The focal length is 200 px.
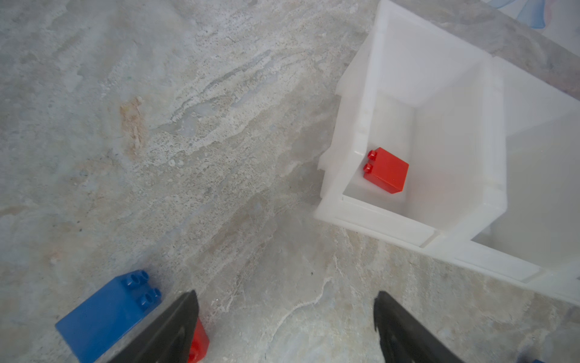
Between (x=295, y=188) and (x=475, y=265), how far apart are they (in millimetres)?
182

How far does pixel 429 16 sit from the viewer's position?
312 millimetres

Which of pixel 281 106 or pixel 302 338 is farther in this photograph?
pixel 281 106

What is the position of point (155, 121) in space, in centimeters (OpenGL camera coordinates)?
(-12.3, 5.6, -19.2)

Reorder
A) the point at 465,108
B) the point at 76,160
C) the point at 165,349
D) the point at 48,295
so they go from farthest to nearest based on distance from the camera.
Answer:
1. the point at 465,108
2. the point at 76,160
3. the point at 48,295
4. the point at 165,349

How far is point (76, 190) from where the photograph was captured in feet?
0.549

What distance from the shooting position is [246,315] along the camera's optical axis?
175 millimetres

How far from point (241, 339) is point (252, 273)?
0.049 meters

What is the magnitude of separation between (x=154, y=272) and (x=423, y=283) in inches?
10.29

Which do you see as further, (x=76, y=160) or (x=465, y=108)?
(x=465, y=108)

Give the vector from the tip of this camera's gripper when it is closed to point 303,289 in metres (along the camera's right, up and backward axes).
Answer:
(0.017, -0.039, -0.095)

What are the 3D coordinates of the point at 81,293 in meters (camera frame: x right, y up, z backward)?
(-0.155, -0.076, -0.155)

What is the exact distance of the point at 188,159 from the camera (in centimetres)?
19.1

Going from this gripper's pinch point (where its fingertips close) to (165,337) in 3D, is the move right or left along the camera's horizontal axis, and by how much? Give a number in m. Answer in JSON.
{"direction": "left", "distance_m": 0.040}

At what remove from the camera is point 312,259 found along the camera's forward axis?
196 millimetres

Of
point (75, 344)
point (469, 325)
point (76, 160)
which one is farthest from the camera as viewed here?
point (469, 325)

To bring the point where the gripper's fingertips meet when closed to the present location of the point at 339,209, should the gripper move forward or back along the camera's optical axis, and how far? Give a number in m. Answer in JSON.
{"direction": "forward", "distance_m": 0.073}

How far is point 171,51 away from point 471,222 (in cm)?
31.4

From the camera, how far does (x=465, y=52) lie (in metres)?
0.188

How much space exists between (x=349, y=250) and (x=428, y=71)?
191 millimetres

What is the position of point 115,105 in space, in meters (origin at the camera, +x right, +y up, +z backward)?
(-0.157, 0.069, -0.187)

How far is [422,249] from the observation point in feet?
0.609

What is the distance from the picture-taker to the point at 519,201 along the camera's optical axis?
0.763ft

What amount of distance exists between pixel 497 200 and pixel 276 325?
201mm

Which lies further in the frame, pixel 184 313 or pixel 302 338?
pixel 302 338

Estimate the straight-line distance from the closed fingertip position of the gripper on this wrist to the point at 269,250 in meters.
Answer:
0.097

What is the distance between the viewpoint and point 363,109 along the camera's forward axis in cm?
14.9
